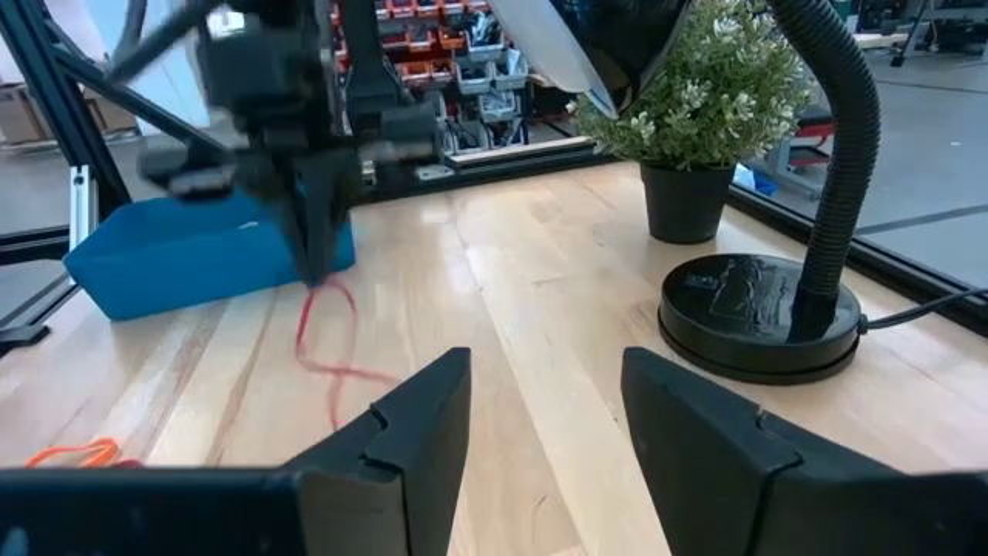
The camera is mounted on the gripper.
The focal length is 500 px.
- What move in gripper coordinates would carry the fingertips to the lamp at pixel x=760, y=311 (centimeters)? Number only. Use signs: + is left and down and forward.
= [-15.9, 7.5, 19.8]
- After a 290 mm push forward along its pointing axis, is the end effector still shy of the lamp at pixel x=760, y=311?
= No.
